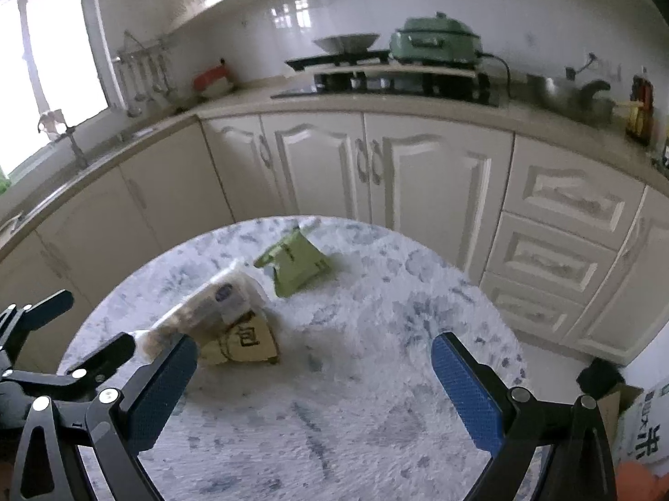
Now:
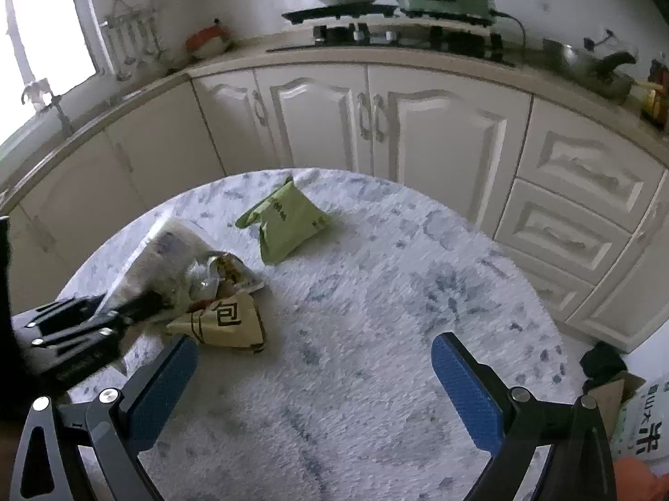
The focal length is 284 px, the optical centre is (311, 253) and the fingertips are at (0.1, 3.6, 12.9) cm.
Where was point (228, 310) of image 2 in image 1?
[248, 333]
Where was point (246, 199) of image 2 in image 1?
[259, 242]
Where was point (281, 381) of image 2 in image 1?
[291, 385]
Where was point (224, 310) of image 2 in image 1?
[244, 333]
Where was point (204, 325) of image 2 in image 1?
[230, 347]
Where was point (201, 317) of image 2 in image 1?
[227, 340]
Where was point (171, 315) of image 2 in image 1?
[204, 340]
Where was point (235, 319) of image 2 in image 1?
[254, 340]
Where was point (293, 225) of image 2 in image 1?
[300, 265]
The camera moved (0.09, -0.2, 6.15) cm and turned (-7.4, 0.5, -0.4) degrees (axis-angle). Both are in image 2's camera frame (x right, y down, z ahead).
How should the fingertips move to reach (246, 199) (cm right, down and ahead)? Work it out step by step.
In image 1: (259, 242)
Lens distortion: too large to triangulate
Depth ≈ 31.0 cm
Right of the camera ≈ -7.3 cm
Down from the camera ≈ -6.1 cm
From the fingertips = (right, down, depth) − fingertips = (-7.3, -6.1, 31.0) − (0.1, 3.6, 12.9) = (-7.4, -9.7, 18.1) cm
Would the fingertips close on that exact spot? no
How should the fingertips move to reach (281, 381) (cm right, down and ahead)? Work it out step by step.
In image 1: (291, 385)
Lens distortion: small
With the camera's turn undone = (291, 385) rotated by (7.4, -0.5, 0.4) degrees = (289, 343)
Shift in y = 343 − 381 = -38 px
Pixels from centre = 343 − 253 = 90 px
Depth = (focal length × move down − pixels from centre × move ahead) ÷ shift = (284 × (-0.2) − 90 × 6.15) ÷ (-38) = (-56.8 − 553.5) ÷ (-38) = -610.3 ÷ (-38) = 16.1 cm
Right of the camera ≈ -1.8 cm
Down from the camera ≈ 7.9 cm
From the fingertips = (right, down, depth) − fingertips = (-1.8, 7.9, 16.1) − (0.1, 3.6, 12.9) = (-1.9, 4.3, 3.2) cm
Would the fingertips close on that exact spot? no
